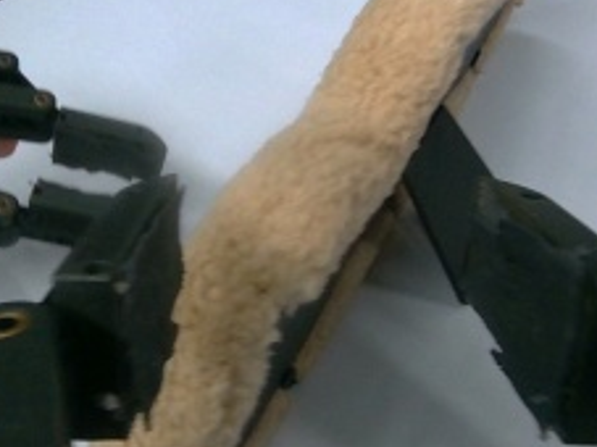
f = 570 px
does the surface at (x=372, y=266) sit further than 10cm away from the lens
Yes.
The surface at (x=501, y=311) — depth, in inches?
3.5in.
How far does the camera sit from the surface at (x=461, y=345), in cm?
22.5cm.
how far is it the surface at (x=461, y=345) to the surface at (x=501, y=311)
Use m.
0.143m.
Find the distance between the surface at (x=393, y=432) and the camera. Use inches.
8.4in.
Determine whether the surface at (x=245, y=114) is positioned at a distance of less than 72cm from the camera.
Yes.
